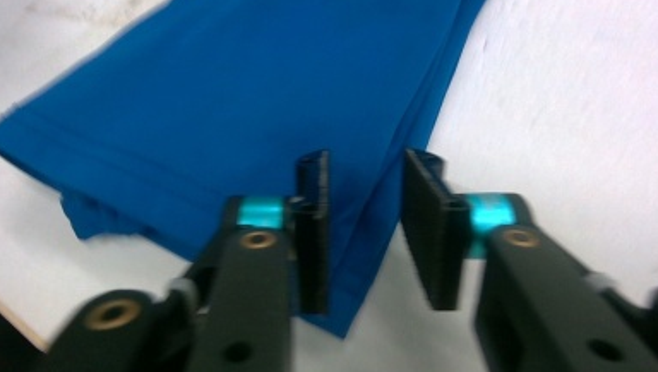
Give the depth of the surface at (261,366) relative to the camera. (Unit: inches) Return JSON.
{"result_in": 1.8}

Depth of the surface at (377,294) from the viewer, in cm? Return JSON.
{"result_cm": 9.9}

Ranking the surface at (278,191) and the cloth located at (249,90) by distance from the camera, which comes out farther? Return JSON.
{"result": "cloth located at (249,90)"}

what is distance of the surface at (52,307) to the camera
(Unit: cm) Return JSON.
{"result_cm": 14.0}

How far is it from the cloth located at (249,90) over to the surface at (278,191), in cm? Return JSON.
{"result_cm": 5.7}

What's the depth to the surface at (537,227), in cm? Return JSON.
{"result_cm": 7.2}

